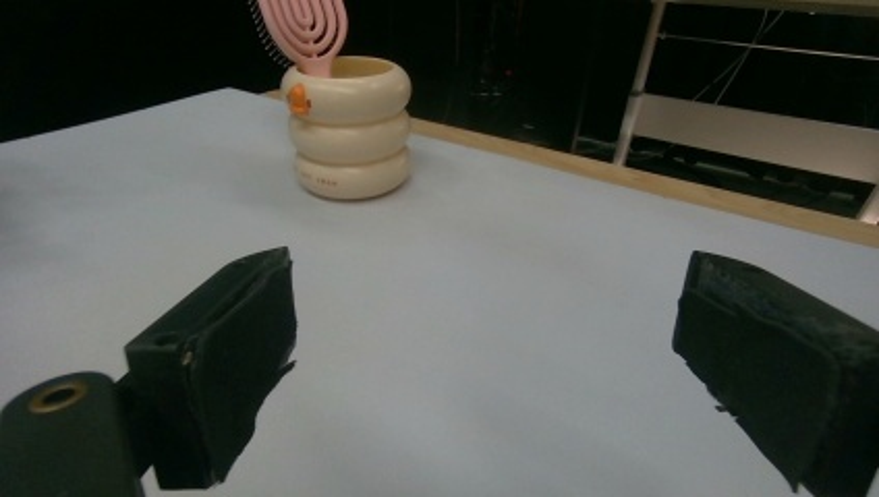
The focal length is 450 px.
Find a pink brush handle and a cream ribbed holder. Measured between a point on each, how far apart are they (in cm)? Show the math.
Pink brush handle: at (305, 23), depth ~ 33.7 cm
Cream ribbed holder: at (349, 119), depth ~ 33.4 cm
Difference across the image ~ 8.1 cm
Depth difference = 33.7 - 33.4 = 0.3 cm
Distance = sqrt(difference across the image**2 + depth difference**2) = sqrt(8.1**2 + 0.3**2) = 8.1 cm
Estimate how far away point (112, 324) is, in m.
0.25
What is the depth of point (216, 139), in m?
0.48
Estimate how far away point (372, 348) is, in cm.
24.1
